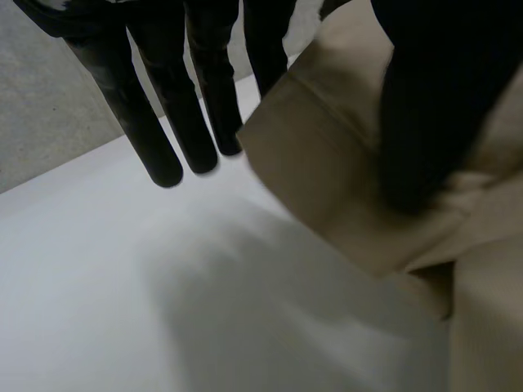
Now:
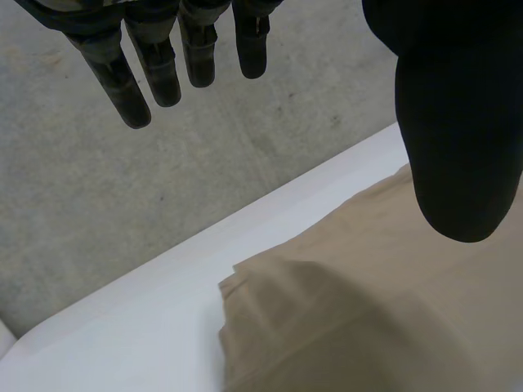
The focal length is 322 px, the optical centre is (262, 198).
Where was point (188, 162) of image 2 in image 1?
[2, 90]
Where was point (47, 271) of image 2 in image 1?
out of view
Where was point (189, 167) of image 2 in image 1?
[4, 96]
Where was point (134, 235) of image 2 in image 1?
out of view
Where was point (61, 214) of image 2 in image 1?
out of view
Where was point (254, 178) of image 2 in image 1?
[101, 117]
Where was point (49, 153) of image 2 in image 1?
out of view
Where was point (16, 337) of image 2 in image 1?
out of view
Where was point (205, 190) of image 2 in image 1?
[33, 128]
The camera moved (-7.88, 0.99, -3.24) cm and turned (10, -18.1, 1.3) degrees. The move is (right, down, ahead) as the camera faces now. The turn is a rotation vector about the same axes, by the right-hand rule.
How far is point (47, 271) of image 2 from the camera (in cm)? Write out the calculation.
Same point in image 1: out of view, so can't triangulate
Depth by eye ≈ 59.6 cm
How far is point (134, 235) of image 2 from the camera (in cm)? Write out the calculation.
Same point in image 1: out of view, so can't triangulate
Depth by eye ≈ 63.1 cm
